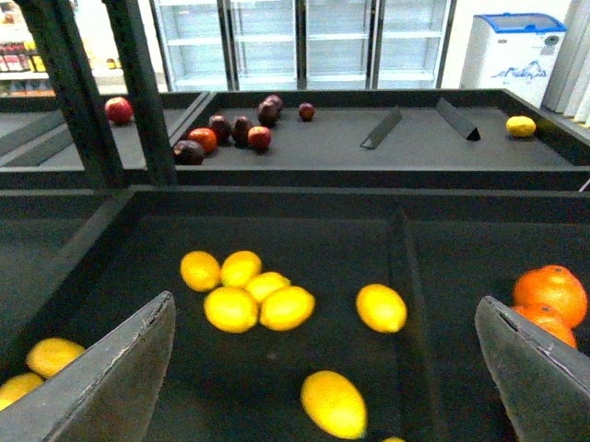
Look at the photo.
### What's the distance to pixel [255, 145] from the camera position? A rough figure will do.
about 116 cm

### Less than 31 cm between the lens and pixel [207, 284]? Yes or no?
no

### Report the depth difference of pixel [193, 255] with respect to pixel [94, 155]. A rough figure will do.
about -17 cm

